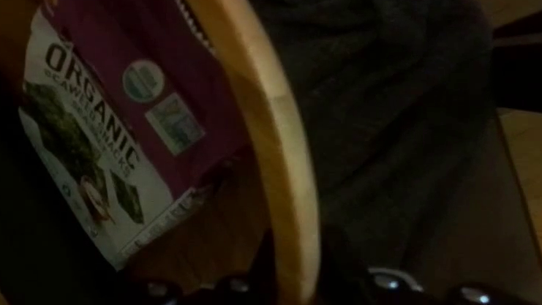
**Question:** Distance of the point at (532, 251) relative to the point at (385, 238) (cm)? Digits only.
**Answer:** 26.7

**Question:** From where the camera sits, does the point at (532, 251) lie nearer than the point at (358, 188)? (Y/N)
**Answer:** N

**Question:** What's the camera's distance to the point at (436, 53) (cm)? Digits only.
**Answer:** 84.0

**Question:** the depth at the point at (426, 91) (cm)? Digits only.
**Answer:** 83.1

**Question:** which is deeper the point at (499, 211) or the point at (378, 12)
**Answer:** point at (499, 211)

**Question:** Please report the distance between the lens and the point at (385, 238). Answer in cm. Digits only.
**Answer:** 85.3

